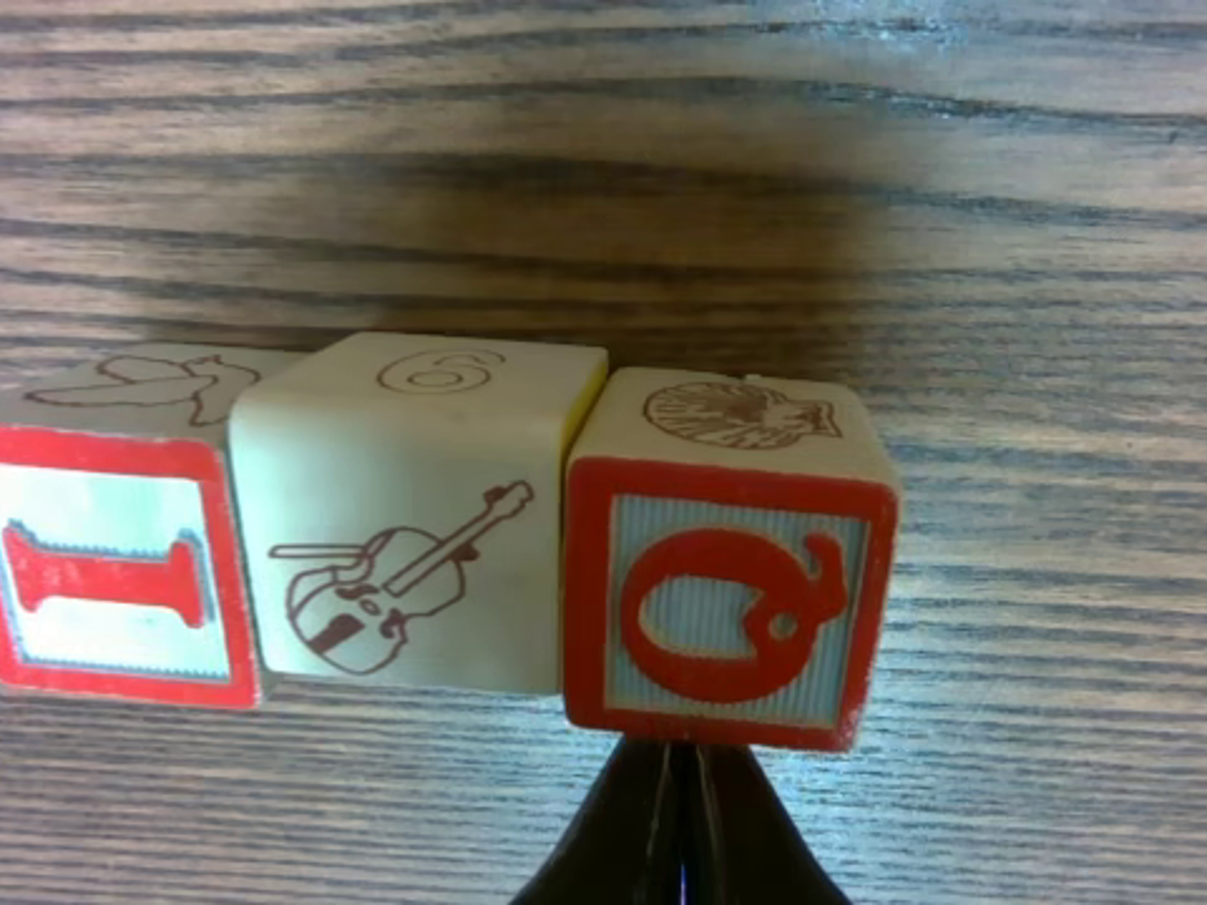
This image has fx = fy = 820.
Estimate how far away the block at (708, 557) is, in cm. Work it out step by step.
Actual span ≈ 2.8 cm
Edges: (567, 546), (888, 573)
Span in pixels = sqrt((888 - 567)^2 + (573 - 546)^2) = 322 px
Depth = focal length * actual span / span in pixels = 820 * 2.8 / 322 = 7.1 cm
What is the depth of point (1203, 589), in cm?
10.4
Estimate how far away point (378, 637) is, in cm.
7.9
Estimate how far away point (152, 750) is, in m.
0.12
